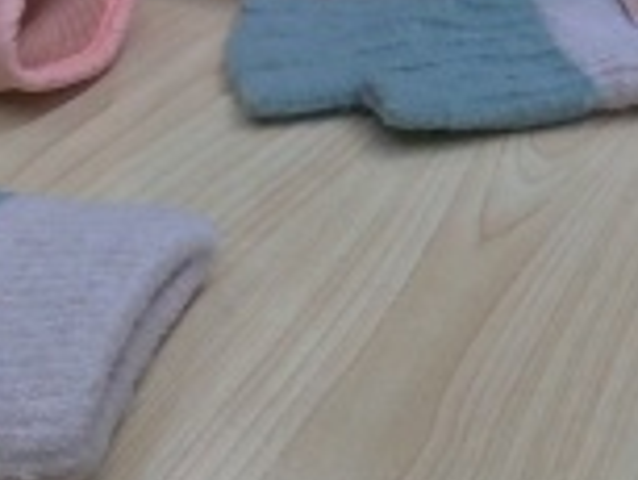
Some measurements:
which one is more distant pixel (560,423) or pixel (231,60)
Answer:
Probably pixel (231,60).
Checking: how far is pixel (444,477) from my camera right now? Round it.
Answer:
Roughly 16 cm.
Find out if pixel (540,277) is farther than 30 cm from the camera
True or false?
Answer:
False.
What's the range from the camera to pixel (114,402)? Round it.
Answer:
Estimated at 16 cm.
How much distance separates the camera from pixel (464,402)? Round it.
Answer:
18 cm, roughly.
